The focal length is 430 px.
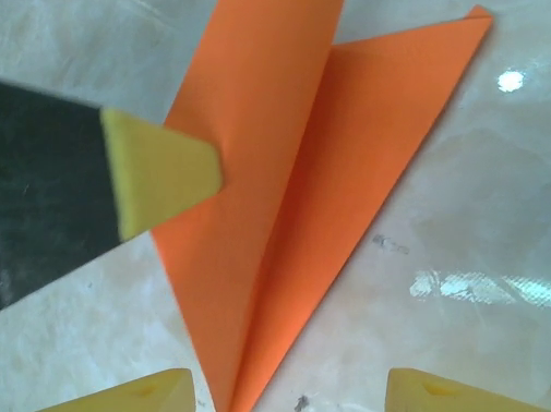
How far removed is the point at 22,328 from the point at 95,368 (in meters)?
0.120

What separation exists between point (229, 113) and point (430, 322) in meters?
0.104

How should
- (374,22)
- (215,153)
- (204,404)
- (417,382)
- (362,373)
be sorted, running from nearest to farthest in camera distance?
1. (417,382)
2. (215,153)
3. (362,373)
4. (374,22)
5. (204,404)

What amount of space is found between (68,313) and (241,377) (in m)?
0.188

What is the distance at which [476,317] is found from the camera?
0.146 meters

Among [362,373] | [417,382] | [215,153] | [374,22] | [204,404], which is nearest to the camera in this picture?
[417,382]

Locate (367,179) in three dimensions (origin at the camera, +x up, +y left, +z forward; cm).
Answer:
(1.1, -3.9, 18.0)

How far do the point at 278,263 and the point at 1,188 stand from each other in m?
0.122

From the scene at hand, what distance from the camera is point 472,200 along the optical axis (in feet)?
0.506

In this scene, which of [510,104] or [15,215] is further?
[510,104]

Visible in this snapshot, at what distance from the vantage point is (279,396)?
0.191m

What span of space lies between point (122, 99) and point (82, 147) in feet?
0.774

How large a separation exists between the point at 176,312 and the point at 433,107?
0.174 meters

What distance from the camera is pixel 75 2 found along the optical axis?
0.391m

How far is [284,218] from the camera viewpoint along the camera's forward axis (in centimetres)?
19.9

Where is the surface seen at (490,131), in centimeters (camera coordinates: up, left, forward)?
(2.7, -7.8, 15.4)

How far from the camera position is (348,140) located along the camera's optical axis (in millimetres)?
187

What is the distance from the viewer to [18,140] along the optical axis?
9.6cm

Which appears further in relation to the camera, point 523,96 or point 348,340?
point 348,340

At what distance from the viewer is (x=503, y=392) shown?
5.39 inches

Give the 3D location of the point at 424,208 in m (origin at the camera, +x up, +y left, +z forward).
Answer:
(-0.001, -0.058, 0.165)

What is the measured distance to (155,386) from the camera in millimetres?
80

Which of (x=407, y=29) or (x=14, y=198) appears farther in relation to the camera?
(x=407, y=29)
